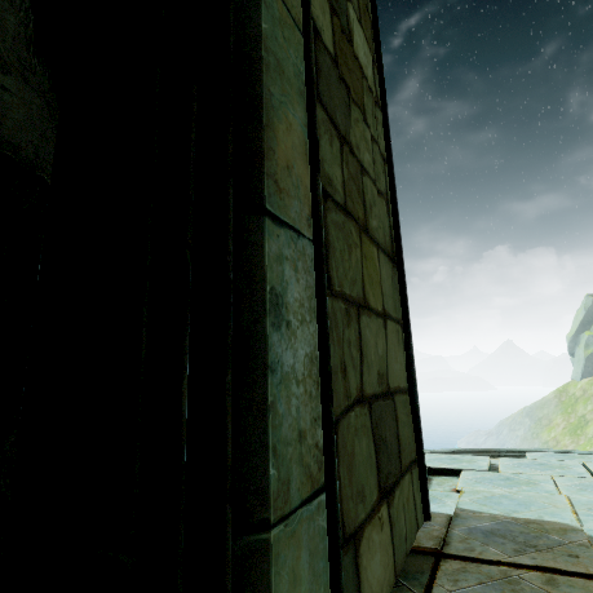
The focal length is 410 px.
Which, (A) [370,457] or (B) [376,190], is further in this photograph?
(B) [376,190]

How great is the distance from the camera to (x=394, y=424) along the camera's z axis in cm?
271

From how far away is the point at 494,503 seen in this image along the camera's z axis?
3.78 meters

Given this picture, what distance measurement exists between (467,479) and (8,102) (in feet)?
17.9

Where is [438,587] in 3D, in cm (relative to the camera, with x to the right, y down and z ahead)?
(77, 156, 238)

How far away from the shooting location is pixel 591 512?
3.52 m

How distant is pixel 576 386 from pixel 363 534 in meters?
78.6

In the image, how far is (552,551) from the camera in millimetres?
2730

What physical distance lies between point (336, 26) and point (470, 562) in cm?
344

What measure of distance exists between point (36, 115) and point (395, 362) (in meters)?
3.18

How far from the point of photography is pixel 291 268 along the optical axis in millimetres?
1376

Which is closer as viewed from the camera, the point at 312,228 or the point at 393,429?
the point at 312,228

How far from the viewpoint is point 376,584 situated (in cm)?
197

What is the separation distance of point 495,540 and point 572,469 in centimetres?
285

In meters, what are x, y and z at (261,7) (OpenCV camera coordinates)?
(-0.12, -1.03, 1.39)

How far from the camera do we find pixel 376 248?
2817 mm

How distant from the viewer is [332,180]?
2.09 metres

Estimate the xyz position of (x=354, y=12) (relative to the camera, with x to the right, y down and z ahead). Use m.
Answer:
(0.46, -2.28, 3.14)

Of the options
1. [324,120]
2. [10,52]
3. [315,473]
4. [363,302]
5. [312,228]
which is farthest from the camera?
[10,52]

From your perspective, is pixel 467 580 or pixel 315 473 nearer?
pixel 315 473

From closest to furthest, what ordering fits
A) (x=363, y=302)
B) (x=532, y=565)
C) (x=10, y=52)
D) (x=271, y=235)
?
(x=271, y=235)
(x=363, y=302)
(x=532, y=565)
(x=10, y=52)

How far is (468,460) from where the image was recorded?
568cm

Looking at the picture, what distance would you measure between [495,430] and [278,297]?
84.3 metres
